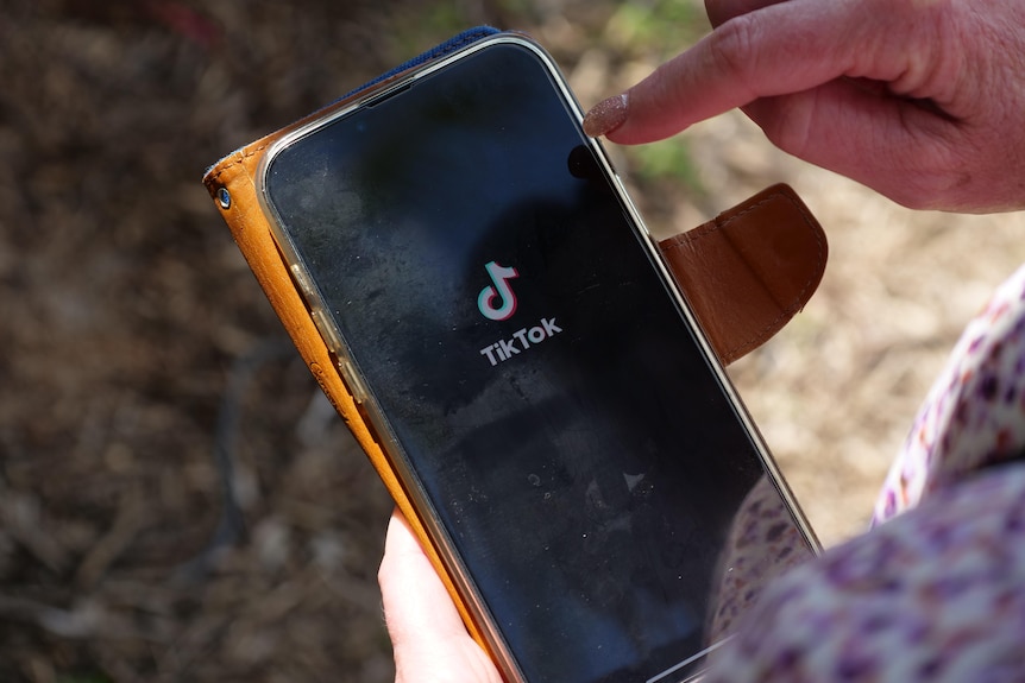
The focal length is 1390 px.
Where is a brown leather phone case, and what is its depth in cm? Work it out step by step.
Position in the image: (703, 263)
Endpoints: (270, 301), (822, 272)
Apparent span = √((822 - 270)² + (301 - 272)²) = 553 px
True span ≈ 13.0 cm
Depth = focal length · true span / apparent span = 1390 · 13.0 / 553 = 32.7 cm
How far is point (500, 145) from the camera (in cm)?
31.1
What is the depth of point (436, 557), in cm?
31.1
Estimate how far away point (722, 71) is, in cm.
30.1
